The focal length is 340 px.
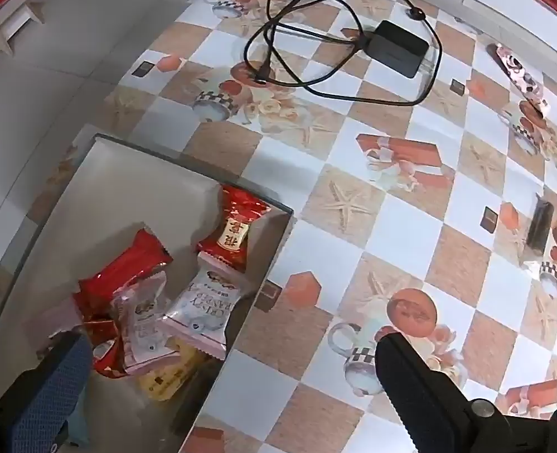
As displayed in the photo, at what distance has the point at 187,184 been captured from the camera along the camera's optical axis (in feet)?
0.939

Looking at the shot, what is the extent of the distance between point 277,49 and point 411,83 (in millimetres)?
150

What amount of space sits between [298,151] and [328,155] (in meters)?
0.027

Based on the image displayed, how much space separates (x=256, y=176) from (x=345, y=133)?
9.5 cm

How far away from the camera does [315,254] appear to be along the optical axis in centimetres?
27.5

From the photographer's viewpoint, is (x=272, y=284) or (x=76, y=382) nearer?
(x=76, y=382)

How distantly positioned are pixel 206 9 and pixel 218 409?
17.07 inches

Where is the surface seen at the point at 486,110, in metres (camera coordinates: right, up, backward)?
(0.246, 0.134, -0.332)

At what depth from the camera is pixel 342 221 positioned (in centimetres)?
28.4

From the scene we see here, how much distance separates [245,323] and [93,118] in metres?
0.253

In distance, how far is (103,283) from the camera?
24.9 cm

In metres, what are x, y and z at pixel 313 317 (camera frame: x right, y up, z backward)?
(0.028, -0.070, -0.260)

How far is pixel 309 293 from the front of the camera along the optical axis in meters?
0.265

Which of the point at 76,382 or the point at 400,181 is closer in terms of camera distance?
the point at 76,382

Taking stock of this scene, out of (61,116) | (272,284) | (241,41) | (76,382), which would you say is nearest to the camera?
(76,382)

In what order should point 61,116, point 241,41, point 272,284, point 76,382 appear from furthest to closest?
point 61,116, point 241,41, point 272,284, point 76,382

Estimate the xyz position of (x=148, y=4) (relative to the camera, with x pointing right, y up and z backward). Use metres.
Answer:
(-0.512, 0.944, -1.151)

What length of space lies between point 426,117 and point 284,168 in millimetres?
165

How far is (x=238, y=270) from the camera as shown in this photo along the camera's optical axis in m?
0.266

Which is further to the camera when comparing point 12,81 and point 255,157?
point 12,81

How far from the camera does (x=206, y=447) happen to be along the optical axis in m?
0.223

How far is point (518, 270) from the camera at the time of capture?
0.277 metres

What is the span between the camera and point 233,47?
340mm
